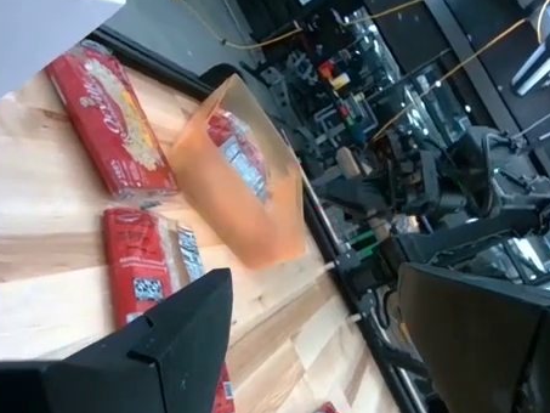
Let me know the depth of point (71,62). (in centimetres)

Point (71,62) sits about 33 cm away.

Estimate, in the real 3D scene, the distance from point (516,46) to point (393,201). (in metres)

Looks like 4.50 m.

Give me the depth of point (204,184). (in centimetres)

Around 42 cm.

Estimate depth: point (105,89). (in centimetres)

Estimated at 36 cm.

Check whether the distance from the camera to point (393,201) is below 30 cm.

No

